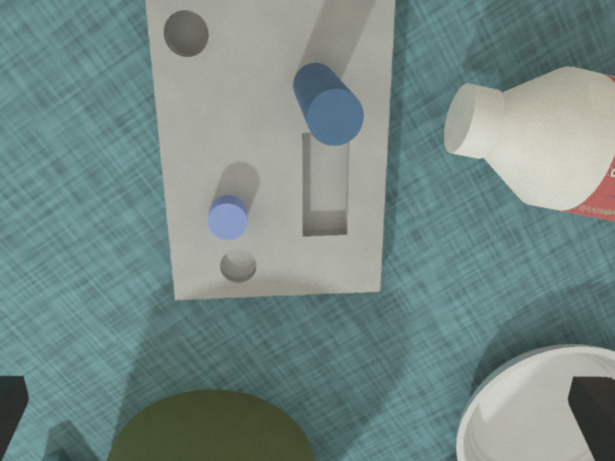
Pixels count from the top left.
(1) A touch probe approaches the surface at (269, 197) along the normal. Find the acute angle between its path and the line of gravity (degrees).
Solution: around 0°
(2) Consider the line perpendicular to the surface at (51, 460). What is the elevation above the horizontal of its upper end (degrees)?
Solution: around 0°
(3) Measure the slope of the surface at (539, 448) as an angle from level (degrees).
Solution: around 0°
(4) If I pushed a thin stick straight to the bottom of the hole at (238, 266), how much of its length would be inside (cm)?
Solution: around 0.5 cm
